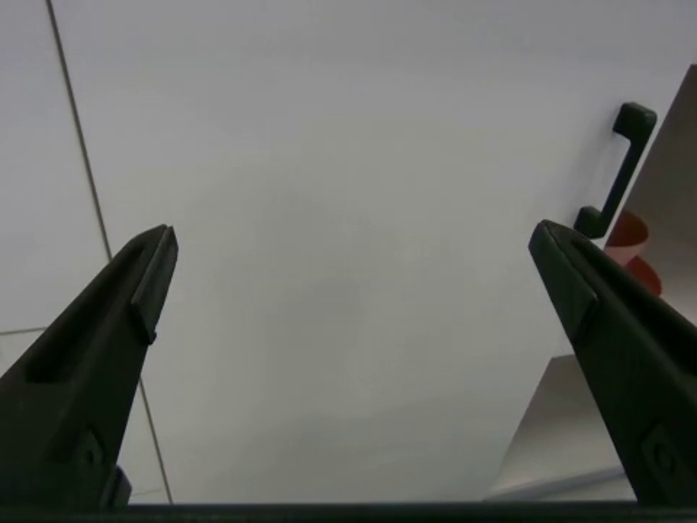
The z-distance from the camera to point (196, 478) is 16.3 inches.
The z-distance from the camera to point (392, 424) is 18.0 inches.
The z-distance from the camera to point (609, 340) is 4.0 inches.
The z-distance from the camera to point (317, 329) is 14.0 inches.
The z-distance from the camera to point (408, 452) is 19.4 inches.
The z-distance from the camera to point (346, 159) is 11.1 inches.
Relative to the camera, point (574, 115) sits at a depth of 12.4 inches.
